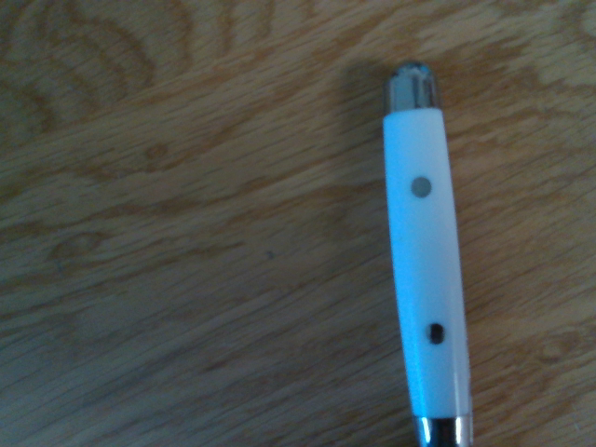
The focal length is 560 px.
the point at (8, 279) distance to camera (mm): 155
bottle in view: No
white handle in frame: Yes
